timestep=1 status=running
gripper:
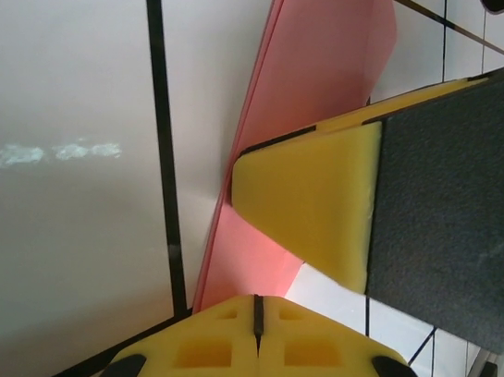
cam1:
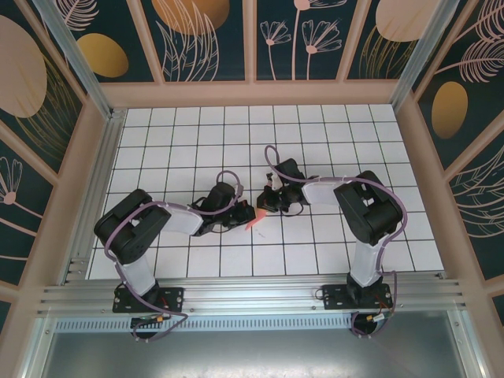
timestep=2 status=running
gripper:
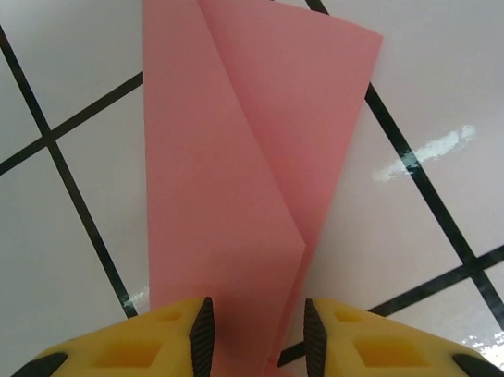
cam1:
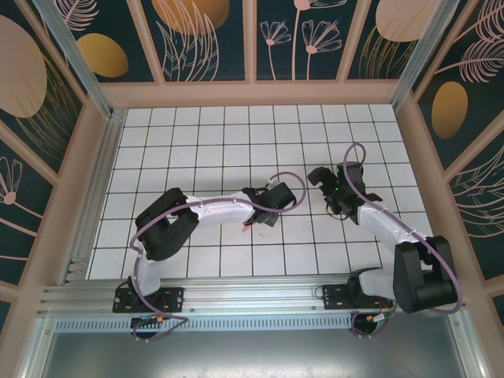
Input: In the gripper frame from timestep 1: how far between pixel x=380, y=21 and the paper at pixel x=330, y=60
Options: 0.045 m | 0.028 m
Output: 0.045 m
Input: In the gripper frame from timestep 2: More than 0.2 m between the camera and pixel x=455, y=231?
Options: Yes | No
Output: No
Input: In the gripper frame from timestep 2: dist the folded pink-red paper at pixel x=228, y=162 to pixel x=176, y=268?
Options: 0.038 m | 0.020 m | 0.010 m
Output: 0.038 m
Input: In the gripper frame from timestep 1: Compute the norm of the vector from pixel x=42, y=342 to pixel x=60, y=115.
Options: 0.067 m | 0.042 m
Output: 0.042 m
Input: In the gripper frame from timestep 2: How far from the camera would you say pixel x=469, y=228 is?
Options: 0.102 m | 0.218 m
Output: 0.102 m
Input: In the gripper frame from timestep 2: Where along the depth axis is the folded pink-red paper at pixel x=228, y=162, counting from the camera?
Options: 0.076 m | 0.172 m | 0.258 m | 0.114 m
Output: 0.114 m
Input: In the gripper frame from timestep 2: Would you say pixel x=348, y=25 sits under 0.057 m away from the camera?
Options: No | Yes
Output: No
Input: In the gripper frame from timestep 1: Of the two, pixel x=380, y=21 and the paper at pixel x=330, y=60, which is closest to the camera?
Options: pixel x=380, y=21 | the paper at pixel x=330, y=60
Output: the paper at pixel x=330, y=60
